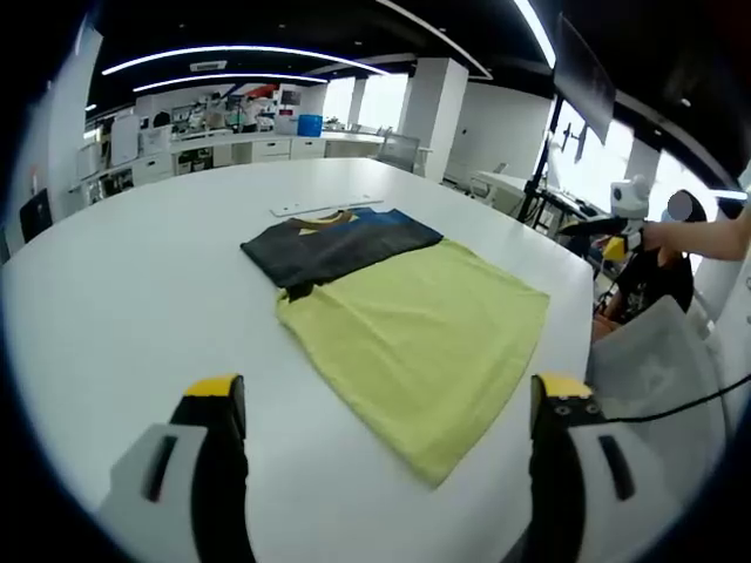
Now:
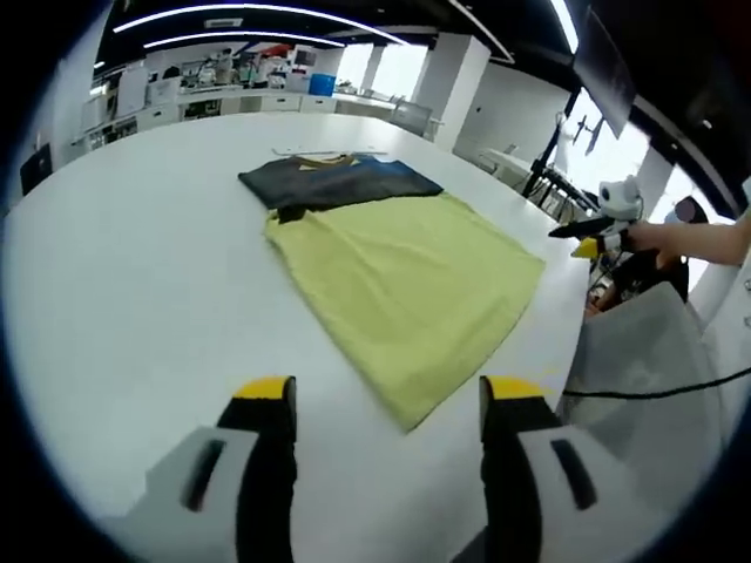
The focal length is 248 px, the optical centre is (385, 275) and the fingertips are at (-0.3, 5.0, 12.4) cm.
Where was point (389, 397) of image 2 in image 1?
[417, 464]
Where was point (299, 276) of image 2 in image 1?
[318, 360]
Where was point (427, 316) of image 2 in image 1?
[442, 380]
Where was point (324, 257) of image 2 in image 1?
[336, 335]
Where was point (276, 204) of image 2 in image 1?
[284, 282]
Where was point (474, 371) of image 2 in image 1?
[488, 425]
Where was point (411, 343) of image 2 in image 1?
[430, 410]
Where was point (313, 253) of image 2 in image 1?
[326, 332]
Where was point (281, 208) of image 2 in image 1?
[289, 286]
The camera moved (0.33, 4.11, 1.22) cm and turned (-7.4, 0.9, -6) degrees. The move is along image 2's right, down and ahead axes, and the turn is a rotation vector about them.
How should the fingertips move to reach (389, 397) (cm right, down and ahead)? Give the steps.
Same point in image 1: (417, 464)
Lens distortion: too large to triangulate
Estimated depth ~ 15.2 cm
Right of the camera ~ 0.3 cm
Down from the camera ~ 8.2 cm
Offset = (right, down, depth) - fingertips = (0.3, 8.2, 15.2) - (-0.3, 5.0, 12.4) = (0.6, 3.2, 2.8) cm
If I closed now, would that point be between the fingertips? no
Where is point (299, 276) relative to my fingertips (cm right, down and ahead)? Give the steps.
Same point in image 1: (318, 360)
Lens distortion: too large to triangulate
Estimated depth ~ 20.7 cm
Right of the camera ~ -7.4 cm
Down from the camera ~ 0.1 cm
Offset = (right, down, depth) - fingertips = (-7.4, 0.1, 20.7) - (-0.3, 5.0, 12.4) = (-7.1, -4.9, 8.3) cm
If I closed now, would that point be between the fingertips? no
